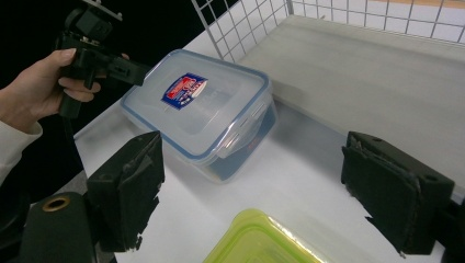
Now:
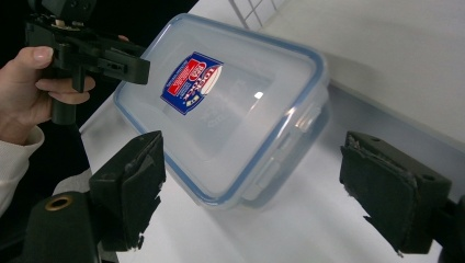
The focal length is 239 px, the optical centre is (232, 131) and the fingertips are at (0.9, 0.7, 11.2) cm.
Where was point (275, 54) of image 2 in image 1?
[240, 75]
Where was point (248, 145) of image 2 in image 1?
[220, 126]
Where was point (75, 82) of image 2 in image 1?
[87, 81]
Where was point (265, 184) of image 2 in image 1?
[232, 150]
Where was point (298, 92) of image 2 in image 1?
[253, 96]
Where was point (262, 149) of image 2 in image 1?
[229, 127]
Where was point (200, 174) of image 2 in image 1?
[187, 144]
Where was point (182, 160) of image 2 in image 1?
[175, 137]
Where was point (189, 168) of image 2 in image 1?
[180, 141]
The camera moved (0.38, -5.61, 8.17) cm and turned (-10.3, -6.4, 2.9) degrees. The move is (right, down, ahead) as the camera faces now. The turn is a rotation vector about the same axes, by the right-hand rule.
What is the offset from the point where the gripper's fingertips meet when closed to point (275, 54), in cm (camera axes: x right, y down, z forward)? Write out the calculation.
In image 1: (240, 75)
Lens distortion: small
Corrected for the turn = (240, 75) rotated by (10.3, 6.4, -2.9) degrees = (264, 25)
Disparity in y = 25 − 54 = -29 px
Pixels from centre = 25 − 131 = -106 px
Depth = (focal length × move down − pixels from centre × move ahead) ÷ disparity = (239 × (-5.61) − (-106) × 8.17) ÷ (-29) = (-1340.79 − (-866.02)) ÷ (-29) = -474.77 ÷ (-29) = 16.4 cm
Right of the camera = (x − centre x) × depth ÷ focal length = (275 − 232) × 16.4 ÷ 239 = 3.0 cm
Down from the camera = (y − centre y) × depth ÷ focal length = (54 − 131) × 16.4 ÷ 239 = -5.3 cm
Offset = (right, down, depth) − fingertips = (3.0, -5.3, 16.4) − (0.9, 0.7, 11.2) = (2.1, -6.0, 5.2) cm
Is that point where the fingertips would close? no
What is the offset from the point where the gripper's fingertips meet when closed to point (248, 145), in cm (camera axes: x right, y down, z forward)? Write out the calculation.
In image 1: (220, 126)
Lens distortion: small
Corrected for the turn = (220, 126) rotated by (10.3, 6.4, -2.9) degrees = (245, 82)
Disparity in y = 82 − 145 = -63 px
Pixels from centre = 82 − 131 = -49 px
Depth = (focal length × move down − pixels from centre × move ahead) ÷ disparity = (239 × (-5.61) − (-49) × 8.17) ÷ (-63) = (-1340.79 − (-400.33)) ÷ (-63) = -940.46 ÷ (-63) = 14.9 cm
Right of the camera = (x − centre x) × depth ÷ focal length = (248 − 232) × 14.9 ÷ 239 = 1.0 cm
Down from the camera = (y − centre y) × depth ÷ focal length = (145 − 131) × 14.9 ÷ 239 = 0.9 cm
Offset = (right, down, depth) − fingertips = (1.0, 0.9, 14.9) − (0.9, 0.7, 11.2) = (0.1, 0.2, 3.7) cm
Is that point where the fingertips would close? no
